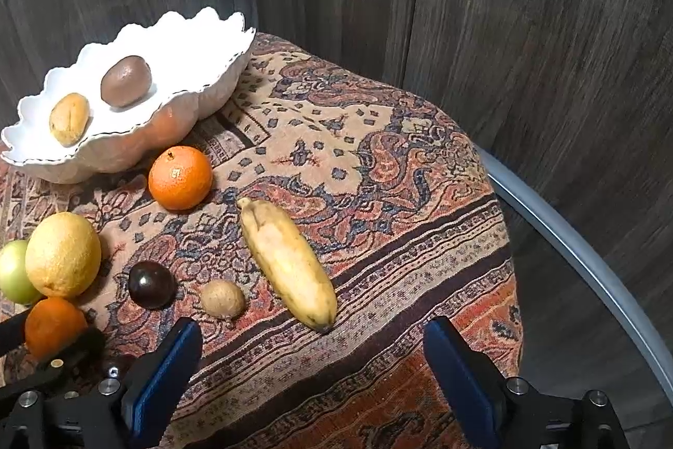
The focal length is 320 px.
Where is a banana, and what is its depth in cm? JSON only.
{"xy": [280, 249], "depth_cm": 16.8}
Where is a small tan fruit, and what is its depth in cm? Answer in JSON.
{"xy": [222, 299], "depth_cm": 15.8}
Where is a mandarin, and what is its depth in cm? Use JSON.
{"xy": [182, 172], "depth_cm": 19.6}
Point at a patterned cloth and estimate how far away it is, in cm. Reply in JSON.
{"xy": [300, 437], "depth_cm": 13.1}
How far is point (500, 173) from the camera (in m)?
0.312
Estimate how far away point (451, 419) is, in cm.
13.0
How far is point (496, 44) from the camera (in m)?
0.230
